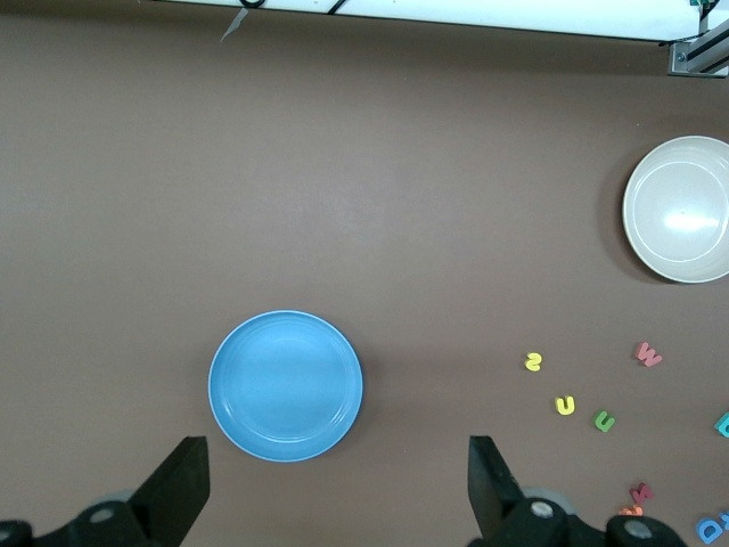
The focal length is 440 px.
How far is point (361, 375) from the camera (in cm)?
59.1
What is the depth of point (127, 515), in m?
0.103
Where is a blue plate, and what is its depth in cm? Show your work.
Position in the image: (285, 384)
Edges: (209, 386), (361, 386)
Size in the image = 361 - 209 = 152 px
True size: about 19.8 cm
Distance = focal length * true size / size in the image = 440 * 19.8 / 152 = 57.3 cm
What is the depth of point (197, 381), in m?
0.588
